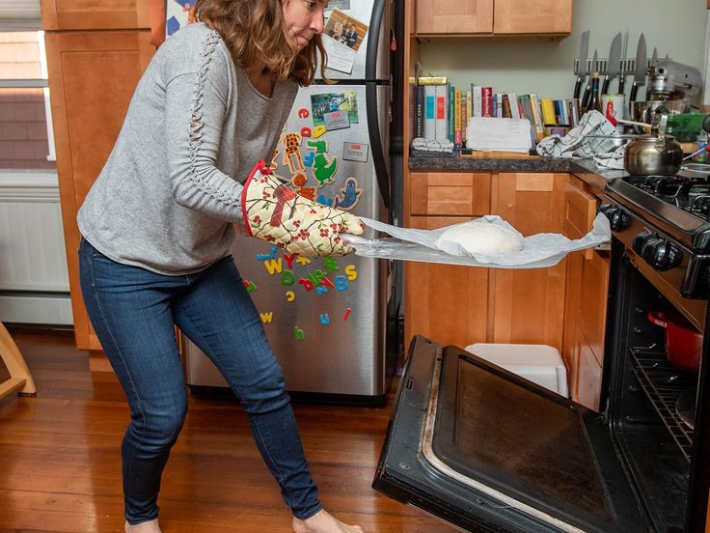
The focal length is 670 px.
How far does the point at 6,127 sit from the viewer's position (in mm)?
3396

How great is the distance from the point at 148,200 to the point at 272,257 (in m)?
1.05

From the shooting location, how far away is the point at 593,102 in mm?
2920

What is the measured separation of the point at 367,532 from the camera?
1812 mm

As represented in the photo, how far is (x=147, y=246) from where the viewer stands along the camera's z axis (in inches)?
55.6

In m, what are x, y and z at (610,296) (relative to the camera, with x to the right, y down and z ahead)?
(0.67, 0.08, 1.74)

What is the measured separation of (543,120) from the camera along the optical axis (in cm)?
298

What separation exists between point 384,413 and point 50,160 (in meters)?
2.14

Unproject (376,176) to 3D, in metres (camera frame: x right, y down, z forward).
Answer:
(0.08, -0.32, 2.32)

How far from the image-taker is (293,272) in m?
2.43

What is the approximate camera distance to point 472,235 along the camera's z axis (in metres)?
1.35

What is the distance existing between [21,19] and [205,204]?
260 centimetres

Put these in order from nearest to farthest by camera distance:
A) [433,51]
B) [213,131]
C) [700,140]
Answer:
[213,131], [700,140], [433,51]

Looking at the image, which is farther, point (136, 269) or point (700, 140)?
point (700, 140)

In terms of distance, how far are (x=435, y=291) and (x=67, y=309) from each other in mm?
1928

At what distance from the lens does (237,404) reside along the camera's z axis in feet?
8.64

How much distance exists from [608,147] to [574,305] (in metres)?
0.68

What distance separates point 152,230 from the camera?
1406 mm

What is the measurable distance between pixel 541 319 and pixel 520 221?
40 centimetres

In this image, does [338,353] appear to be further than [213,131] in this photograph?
Yes

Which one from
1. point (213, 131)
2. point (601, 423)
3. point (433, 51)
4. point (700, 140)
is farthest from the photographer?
point (433, 51)

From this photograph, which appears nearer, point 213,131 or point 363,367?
point 213,131

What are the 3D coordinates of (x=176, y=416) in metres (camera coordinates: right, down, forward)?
(-0.40, 0.34, 1.53)
